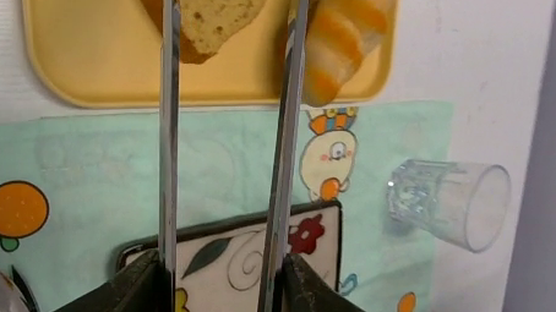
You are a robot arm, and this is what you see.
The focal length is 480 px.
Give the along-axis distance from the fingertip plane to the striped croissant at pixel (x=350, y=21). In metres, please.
0.209
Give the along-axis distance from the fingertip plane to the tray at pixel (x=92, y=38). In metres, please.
0.163
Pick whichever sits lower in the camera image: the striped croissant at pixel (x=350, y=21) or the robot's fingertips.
The robot's fingertips
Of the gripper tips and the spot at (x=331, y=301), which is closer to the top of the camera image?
The gripper tips
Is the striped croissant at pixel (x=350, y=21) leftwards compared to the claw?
No
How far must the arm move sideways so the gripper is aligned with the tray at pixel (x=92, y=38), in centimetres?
left by 7.9
